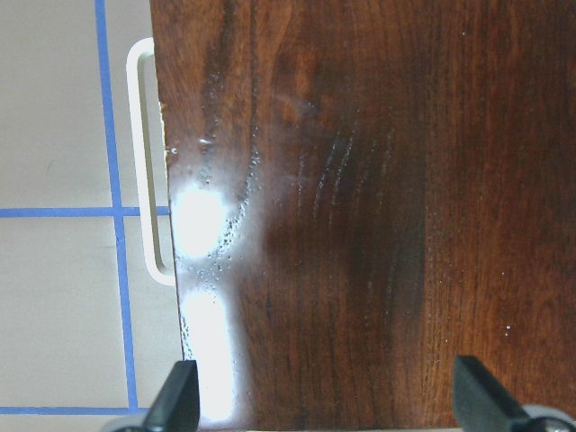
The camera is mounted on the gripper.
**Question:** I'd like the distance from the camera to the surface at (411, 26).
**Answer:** approximately 22.0 cm

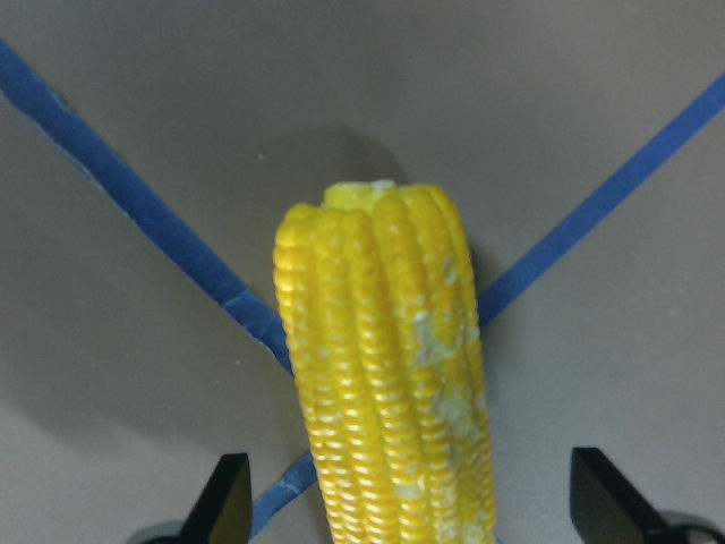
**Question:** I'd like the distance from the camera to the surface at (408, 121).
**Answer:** approximately 15.9 cm

